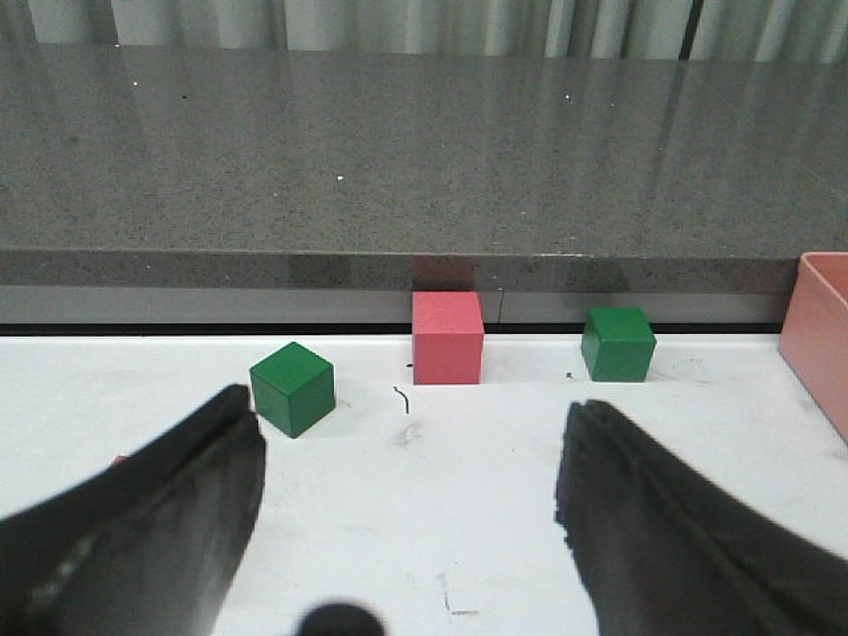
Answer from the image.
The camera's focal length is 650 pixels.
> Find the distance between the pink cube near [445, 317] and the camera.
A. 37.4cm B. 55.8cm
B. 55.8cm
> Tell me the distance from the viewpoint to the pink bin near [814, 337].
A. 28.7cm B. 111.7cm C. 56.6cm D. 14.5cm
C. 56.6cm
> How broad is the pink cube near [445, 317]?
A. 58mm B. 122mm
A. 58mm
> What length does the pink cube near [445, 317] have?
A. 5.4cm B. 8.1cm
B. 8.1cm
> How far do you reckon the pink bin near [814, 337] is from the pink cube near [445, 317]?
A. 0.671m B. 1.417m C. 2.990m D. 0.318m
D. 0.318m
